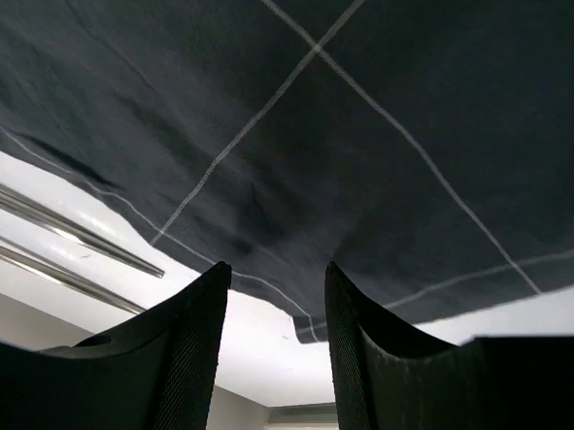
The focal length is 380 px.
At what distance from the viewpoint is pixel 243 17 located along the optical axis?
0.284 ft

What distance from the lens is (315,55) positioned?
3.52 inches

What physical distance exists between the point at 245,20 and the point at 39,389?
0.263 ft

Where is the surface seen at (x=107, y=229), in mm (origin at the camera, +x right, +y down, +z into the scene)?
(-92, 8, 196)

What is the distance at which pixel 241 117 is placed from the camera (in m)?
0.109

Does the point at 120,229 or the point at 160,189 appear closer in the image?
the point at 160,189

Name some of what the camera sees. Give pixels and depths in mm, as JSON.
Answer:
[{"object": "bare table", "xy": [260, 347], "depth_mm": 277}, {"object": "cloth", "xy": [367, 135], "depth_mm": 103}]

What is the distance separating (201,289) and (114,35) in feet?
0.235

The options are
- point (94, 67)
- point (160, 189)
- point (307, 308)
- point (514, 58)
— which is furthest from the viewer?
point (307, 308)

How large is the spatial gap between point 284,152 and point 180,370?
65 millimetres

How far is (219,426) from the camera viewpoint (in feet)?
1.493

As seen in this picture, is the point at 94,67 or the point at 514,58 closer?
the point at 514,58

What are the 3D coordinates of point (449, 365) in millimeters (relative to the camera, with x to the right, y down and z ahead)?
(16, 15, 38)

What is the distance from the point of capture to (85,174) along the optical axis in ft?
0.492

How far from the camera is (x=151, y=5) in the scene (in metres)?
0.090

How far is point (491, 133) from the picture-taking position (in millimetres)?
93

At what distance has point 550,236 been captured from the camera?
0.365 ft

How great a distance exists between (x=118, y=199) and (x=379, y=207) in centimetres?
10.7
